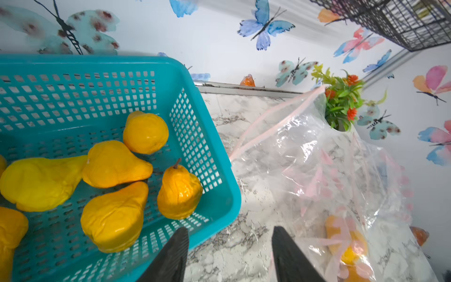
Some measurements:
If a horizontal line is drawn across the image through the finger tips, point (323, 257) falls below it.
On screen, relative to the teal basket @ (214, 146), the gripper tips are lower.
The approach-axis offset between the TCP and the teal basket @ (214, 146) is 14.3 cm.
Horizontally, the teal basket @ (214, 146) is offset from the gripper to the left.
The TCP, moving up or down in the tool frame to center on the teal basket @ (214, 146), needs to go 2.1 cm down.
